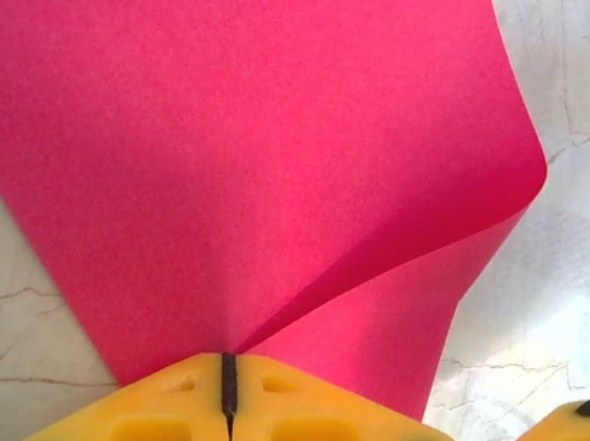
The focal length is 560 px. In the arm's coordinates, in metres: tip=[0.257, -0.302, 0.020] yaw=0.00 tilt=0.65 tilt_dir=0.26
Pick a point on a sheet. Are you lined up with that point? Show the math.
Sheet: at (207, 44)
Going straight down, the gripper lands at: (220, 377)
Gap right in the picture ≈ -0.003 m
Gap up in the picture ≈ 0.055 m
Picture right, in the arm's axes = (cos(yaw), sin(yaw)) = (cos(0.00), sin(0.00)) = (1.000, 0.000)
Picture up, in the arm's axes = (-sin(yaw), cos(yaw)) = (0.000, 1.000)
Move = gap right × picture right + gap up × picture up = -0.003 × (1.000, 0.000) + 0.055 × (0.000, 1.000) = (-0.003, 0.055) m
Goal = tip + move = (0.257, -0.302) + (-0.003, 0.055) = (0.254, -0.247) m
Length of the move = √((-0.003)² + 0.055²) = 0.055 m
Lined up (within 0.02 m)? 0.055 ≥ 0.02, so no
